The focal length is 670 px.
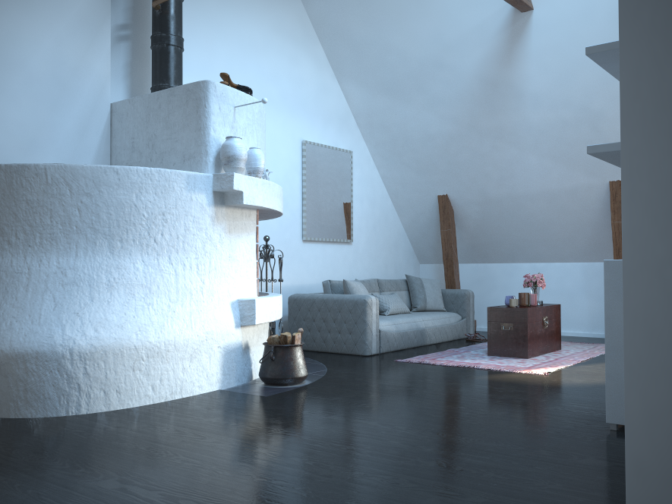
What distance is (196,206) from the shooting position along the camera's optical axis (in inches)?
193

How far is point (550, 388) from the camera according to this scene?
490 cm

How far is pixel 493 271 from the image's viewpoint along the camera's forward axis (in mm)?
9350

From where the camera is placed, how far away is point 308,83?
8120 millimetres

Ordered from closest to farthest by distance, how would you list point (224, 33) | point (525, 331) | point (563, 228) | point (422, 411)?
point (422, 411), point (525, 331), point (224, 33), point (563, 228)

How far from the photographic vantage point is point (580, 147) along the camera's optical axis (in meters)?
7.55

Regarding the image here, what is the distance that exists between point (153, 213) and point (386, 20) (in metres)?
4.23

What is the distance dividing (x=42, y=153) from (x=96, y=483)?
3290 mm

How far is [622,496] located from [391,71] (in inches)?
250

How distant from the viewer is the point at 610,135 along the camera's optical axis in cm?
729

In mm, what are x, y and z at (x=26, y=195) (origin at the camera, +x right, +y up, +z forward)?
(-2055, 375, 4486)

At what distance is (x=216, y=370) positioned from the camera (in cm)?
492

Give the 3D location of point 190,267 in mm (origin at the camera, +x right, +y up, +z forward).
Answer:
(-1040, -112, 4841)

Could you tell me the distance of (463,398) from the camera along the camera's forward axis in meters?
4.55

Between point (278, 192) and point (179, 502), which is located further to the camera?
point (278, 192)

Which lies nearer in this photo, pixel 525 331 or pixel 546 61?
pixel 525 331

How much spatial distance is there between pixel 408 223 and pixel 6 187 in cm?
607

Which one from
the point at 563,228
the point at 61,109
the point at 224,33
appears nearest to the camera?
the point at 61,109

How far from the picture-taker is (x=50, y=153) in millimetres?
5321

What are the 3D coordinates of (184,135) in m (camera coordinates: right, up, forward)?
(-1.17, 0.89, 5.18)

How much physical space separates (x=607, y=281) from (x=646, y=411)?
2166 mm

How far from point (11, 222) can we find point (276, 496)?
292 centimetres

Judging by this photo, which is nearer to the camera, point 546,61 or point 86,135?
point 86,135
